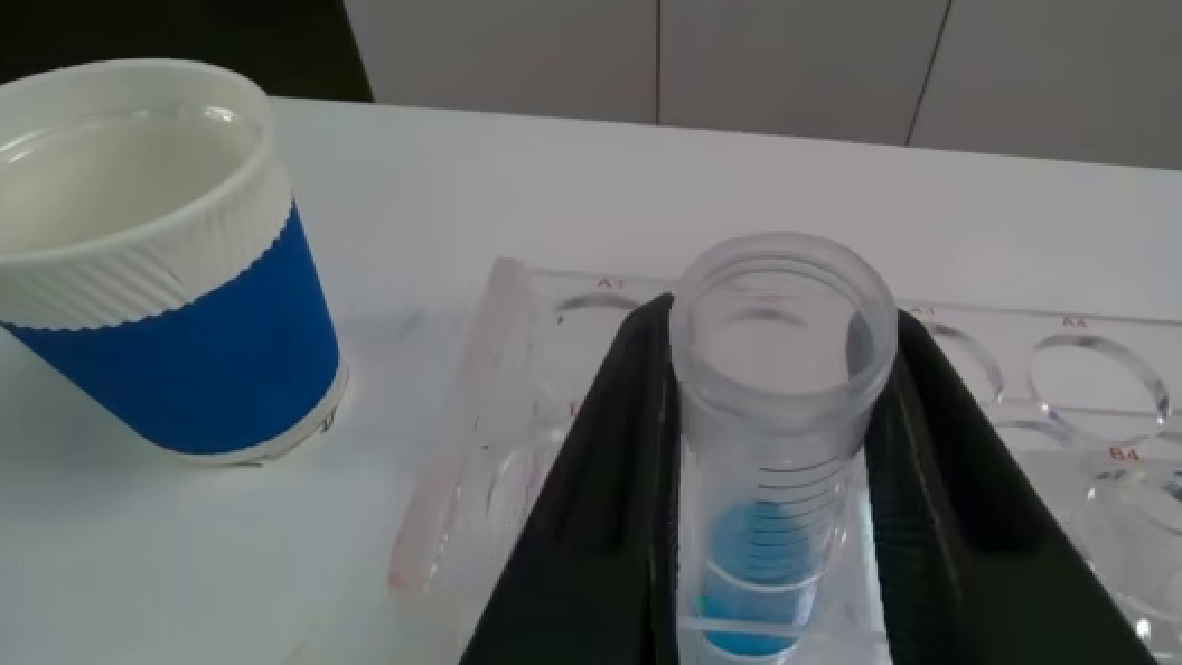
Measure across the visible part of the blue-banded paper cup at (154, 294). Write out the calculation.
True size ≈ 10.4 cm
Opposite edges: (89, 65), (202, 459)
Apparent size = √((202 − 89)² + (459 − 65)²) = 410 px
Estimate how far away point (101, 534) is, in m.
0.193
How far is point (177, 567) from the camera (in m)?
0.187
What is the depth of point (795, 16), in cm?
99.8
